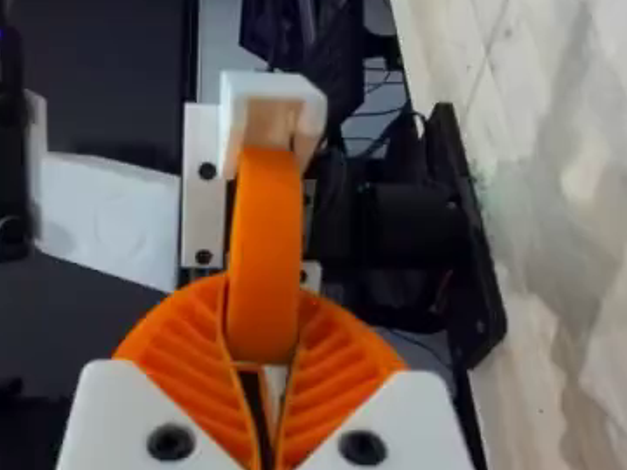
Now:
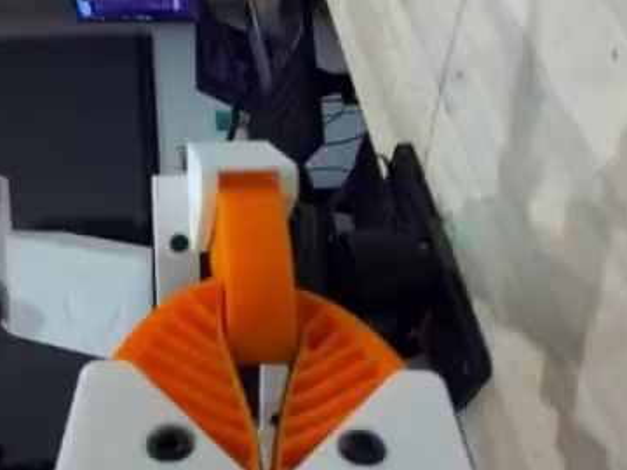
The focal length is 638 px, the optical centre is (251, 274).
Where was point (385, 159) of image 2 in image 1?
[423, 117]
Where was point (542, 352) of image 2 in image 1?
[557, 317]
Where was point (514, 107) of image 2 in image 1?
[560, 67]
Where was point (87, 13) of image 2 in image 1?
out of view
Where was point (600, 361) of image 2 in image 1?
[614, 325]
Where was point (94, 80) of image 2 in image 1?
[139, 25]
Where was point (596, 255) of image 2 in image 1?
[624, 219]
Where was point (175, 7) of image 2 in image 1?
out of view
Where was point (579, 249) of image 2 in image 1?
[607, 213]
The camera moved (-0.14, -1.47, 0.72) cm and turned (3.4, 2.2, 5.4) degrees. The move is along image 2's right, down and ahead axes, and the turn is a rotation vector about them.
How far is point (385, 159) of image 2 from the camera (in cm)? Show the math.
Match in image 1: (423, 117)
Lens distortion: small
Without the rotation = (423, 117) rotated by (-3.4, -2.2, -5.4) degrees = (382, 144)
Parallax in y = 144 − 159 = -15 px
Pixels from centre = 144 − 274 = -130 px
Depth = (focal length × move down − pixels from centre × move ahead) / parallax = (638 × (-1.47) − (-130) × 0.72) / (-15) = (-937.86 − (-93.6)) / (-15) = -844.26 / (-15) = 56.3 cm
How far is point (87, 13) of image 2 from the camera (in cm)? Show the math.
Match in image 1: out of view, so can't triangulate
Depth by eye ≈ 218.0 cm
